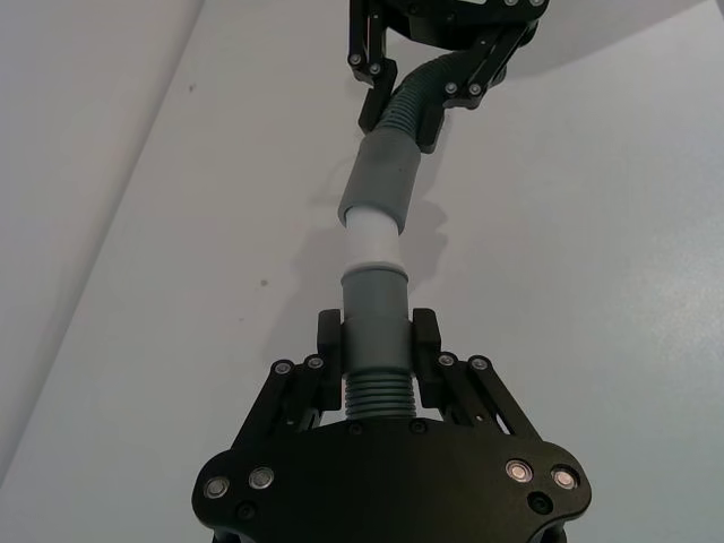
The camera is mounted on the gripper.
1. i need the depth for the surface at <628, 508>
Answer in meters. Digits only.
0.195
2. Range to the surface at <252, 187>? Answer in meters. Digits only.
0.359
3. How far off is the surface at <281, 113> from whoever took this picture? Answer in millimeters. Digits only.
416
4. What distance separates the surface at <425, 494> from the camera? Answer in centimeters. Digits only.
8.8
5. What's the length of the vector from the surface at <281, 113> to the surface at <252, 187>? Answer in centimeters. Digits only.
9.9
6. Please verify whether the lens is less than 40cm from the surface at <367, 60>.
yes
